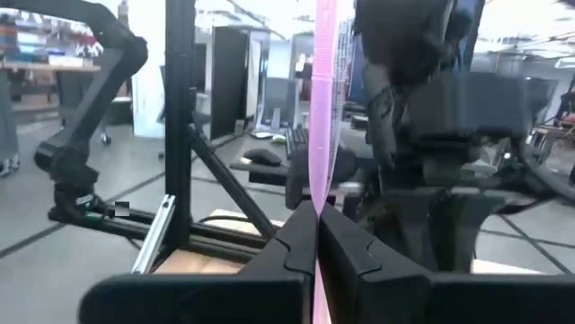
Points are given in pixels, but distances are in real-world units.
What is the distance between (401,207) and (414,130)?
0.050 m

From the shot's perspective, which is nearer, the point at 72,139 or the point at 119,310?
the point at 119,310

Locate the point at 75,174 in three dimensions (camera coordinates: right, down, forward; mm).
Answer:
(-406, 20, 549)

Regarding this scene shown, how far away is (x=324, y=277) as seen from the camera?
0.290ft

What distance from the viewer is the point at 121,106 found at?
390.7cm

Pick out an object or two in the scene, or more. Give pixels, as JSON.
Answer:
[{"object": "thin pink utensil", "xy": [321, 90]}]

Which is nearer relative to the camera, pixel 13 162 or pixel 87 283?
pixel 87 283

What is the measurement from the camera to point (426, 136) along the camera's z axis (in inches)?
7.13

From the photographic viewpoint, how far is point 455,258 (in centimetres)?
17.6

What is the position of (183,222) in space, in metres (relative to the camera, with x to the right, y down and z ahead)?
(-0.189, 0.107, 0.525)

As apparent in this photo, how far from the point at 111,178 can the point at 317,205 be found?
10.073 feet

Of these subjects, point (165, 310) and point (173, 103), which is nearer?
point (165, 310)

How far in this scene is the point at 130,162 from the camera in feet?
10.323

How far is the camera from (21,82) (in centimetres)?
287.2

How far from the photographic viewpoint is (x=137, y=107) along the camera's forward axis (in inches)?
152.06

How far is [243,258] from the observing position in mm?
510

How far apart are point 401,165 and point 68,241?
6.982 feet

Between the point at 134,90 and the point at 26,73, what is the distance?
1.099 m
